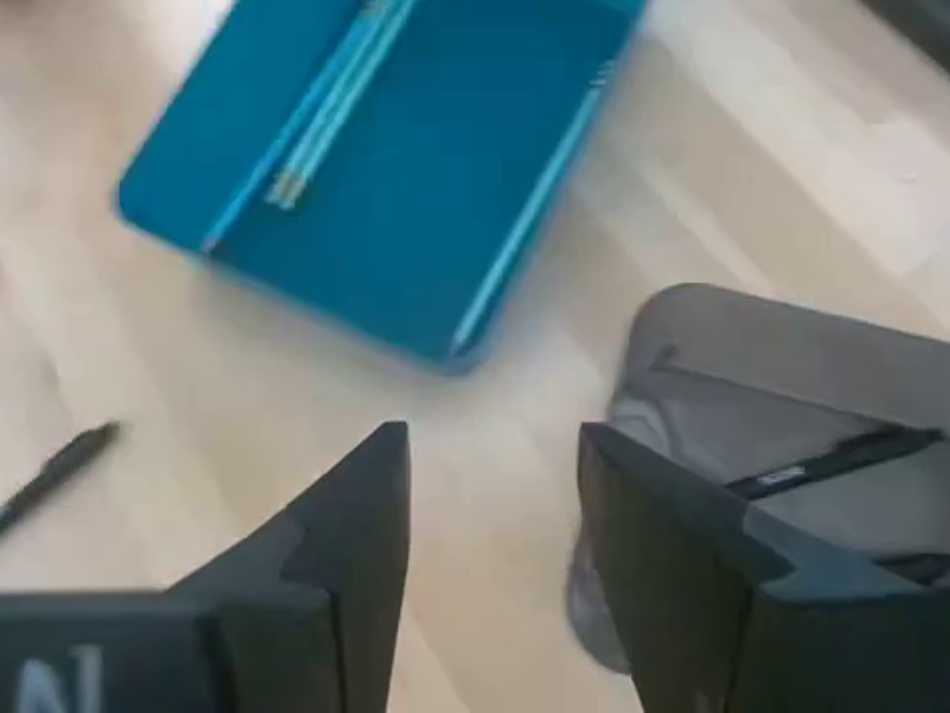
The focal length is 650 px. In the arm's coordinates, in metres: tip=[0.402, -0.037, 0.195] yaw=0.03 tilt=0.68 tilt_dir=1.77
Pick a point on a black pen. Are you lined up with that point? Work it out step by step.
Black pen: at (82, 451)
Spot straight below the gripper: (520, 523)
Gap right in the picture ≈ -0.223 m
Gap up in the picture ≈ 0.037 m
Picture right, in the arm's axes = (cos(yaw), sin(yaw)) = (cos(0.03), sin(0.03)) = (1.000, 0.030)
Picture up, in the arm's axes = (-sin(yaw), cos(yaw)) = (-0.030, 1.000)
Move = gap right * picture right + gap up * picture up = -0.223 * (1.000, 0.030) + 0.037 * (-0.030, 1.000) = (-0.224, 0.030) m
Goal = tip + move = (0.402, -0.037) + (-0.224, 0.030) = (0.178, -0.007) m
Length of the move = sqrt((-0.224)^2 + 0.030^2) = 0.226 m
Lined up (within 0.02 m)? 0.226 >= 0.02, so no
